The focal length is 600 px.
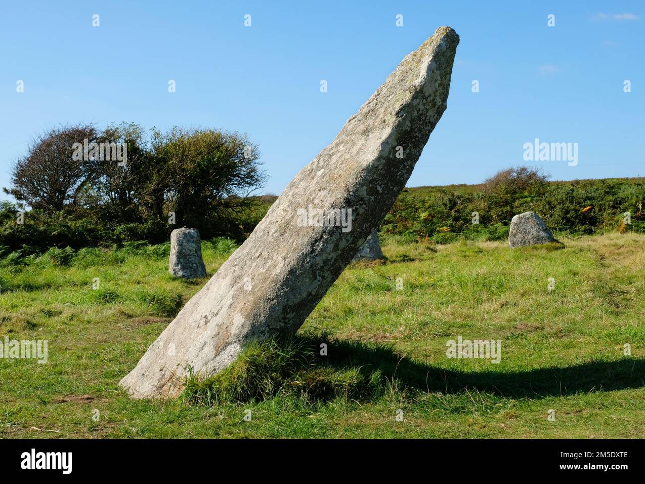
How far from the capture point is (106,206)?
1078 inches

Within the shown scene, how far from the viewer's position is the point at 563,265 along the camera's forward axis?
52.4 feet

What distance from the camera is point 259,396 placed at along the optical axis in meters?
6.75

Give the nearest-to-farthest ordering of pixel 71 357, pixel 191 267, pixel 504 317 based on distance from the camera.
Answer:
1. pixel 71 357
2. pixel 504 317
3. pixel 191 267

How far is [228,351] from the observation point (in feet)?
22.7

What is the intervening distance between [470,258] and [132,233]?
14.7m

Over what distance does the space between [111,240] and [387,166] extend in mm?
20452

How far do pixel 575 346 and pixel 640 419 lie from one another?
3600mm

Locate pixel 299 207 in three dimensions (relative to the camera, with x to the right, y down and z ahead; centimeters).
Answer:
(-29, -42, 733)

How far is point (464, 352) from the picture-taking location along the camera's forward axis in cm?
957

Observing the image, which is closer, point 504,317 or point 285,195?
point 285,195

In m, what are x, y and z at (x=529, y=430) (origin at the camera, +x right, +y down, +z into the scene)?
(2.10, 1.91, 6.04)

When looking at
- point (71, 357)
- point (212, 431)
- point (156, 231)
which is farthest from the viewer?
point (156, 231)

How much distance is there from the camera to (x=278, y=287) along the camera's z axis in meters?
6.99

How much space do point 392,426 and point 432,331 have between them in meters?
5.02

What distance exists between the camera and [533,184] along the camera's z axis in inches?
1525

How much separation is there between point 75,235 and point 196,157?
23.2 feet

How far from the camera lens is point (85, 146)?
29050mm

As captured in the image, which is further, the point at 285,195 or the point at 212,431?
the point at 285,195

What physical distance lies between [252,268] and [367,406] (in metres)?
2.13

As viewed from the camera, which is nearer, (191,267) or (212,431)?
(212,431)

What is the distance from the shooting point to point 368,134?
7.31m

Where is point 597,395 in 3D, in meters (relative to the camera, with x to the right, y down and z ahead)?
(3.34, 1.86, 7.24)
